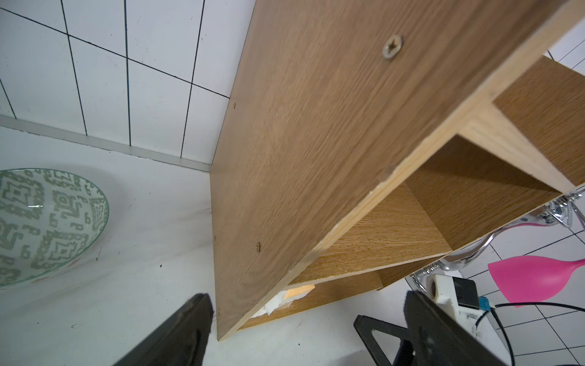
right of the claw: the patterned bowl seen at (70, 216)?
no
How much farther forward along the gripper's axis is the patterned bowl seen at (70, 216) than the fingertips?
The along-axis distance from the fingertips to the patterned bowl seen at (70, 216) works out to 134 mm.
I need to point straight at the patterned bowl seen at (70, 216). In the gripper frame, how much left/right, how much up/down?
To center the patterned bowl seen at (70, 216) on the tool axis, the gripper moves 270 mm to the left and 51 mm down.
